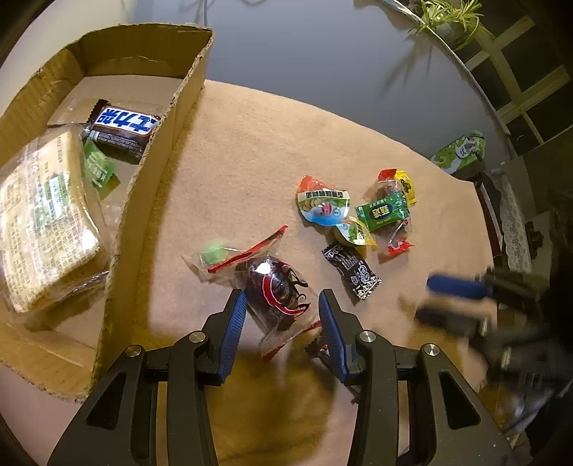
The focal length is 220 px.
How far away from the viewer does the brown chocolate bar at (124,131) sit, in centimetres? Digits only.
10.6
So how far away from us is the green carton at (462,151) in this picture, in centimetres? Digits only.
59.9
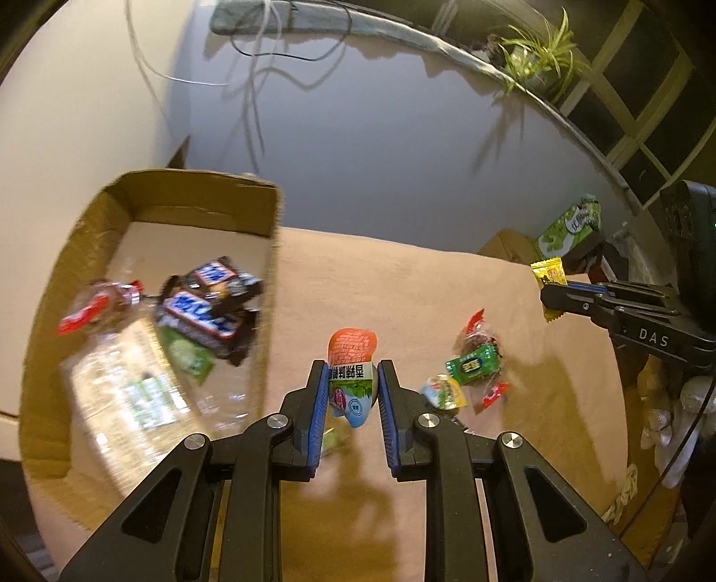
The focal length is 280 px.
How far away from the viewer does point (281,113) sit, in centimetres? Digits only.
46.7
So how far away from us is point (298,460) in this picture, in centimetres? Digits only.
6.7
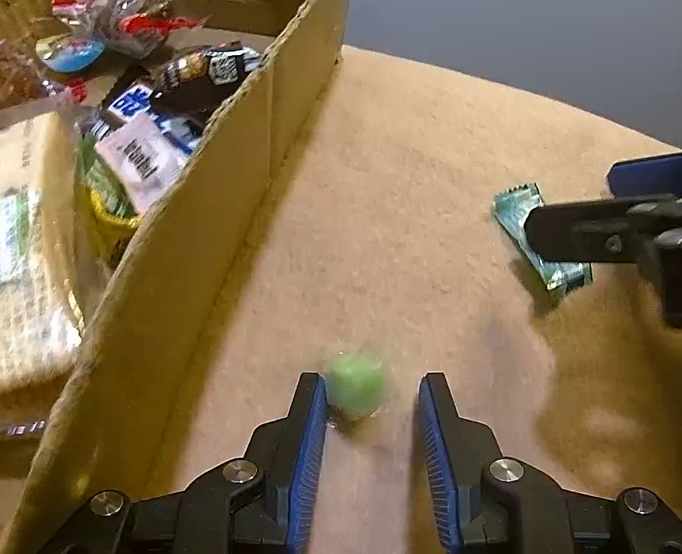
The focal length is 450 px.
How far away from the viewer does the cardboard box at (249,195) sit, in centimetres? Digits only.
13.8
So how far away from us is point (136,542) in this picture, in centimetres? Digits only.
6.5
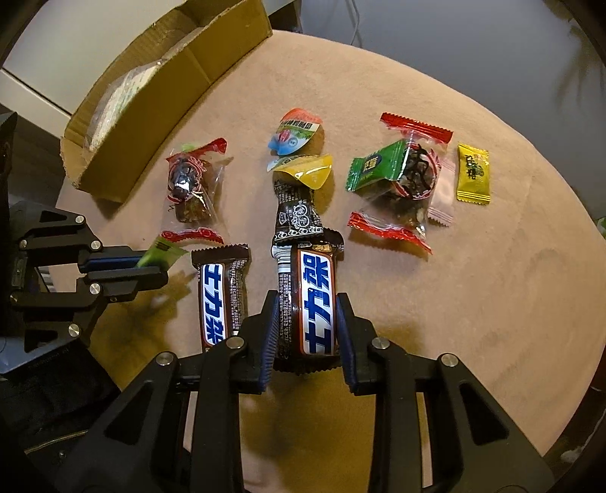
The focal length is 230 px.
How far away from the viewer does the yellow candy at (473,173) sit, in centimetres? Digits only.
12.3
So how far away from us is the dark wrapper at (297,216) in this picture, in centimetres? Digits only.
12.2
